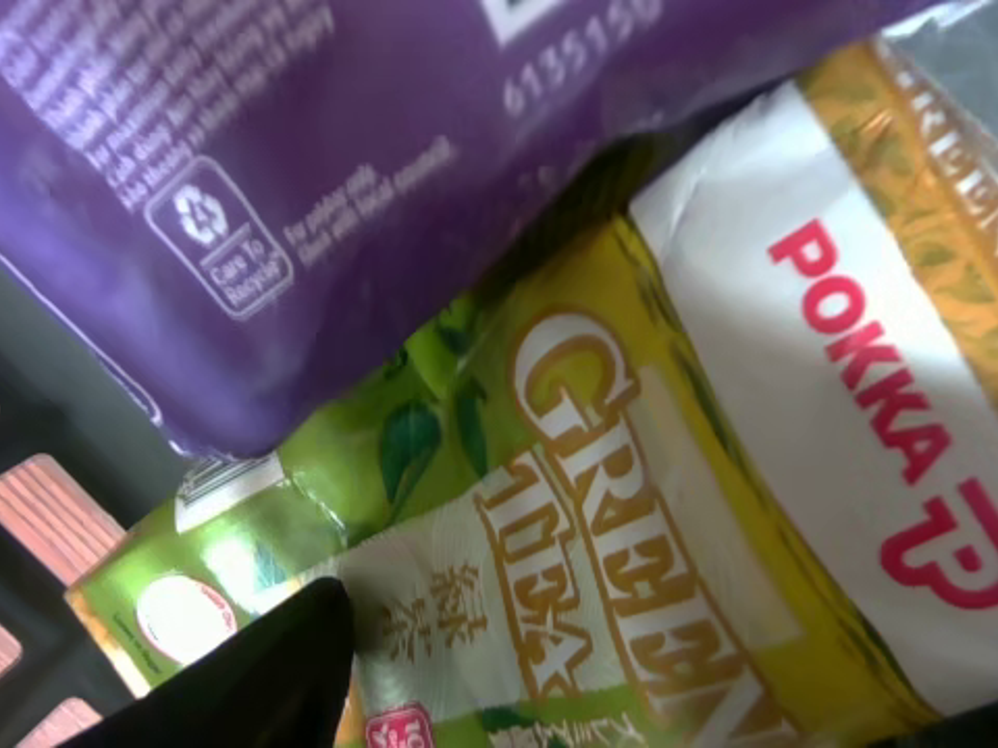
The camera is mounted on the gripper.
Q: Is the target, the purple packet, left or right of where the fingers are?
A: left
